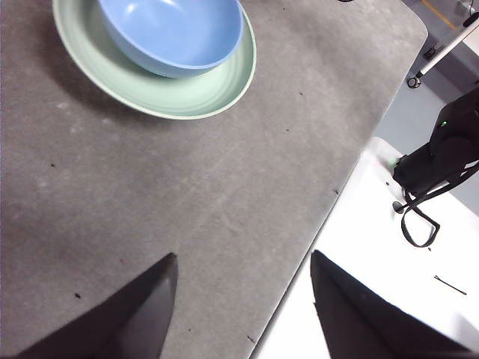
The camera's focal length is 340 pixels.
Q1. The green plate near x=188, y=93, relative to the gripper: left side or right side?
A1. Left.

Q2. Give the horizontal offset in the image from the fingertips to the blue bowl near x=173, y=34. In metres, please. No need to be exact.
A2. 0.09 m to the left.

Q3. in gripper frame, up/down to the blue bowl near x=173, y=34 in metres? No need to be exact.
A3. 0.09 m up.

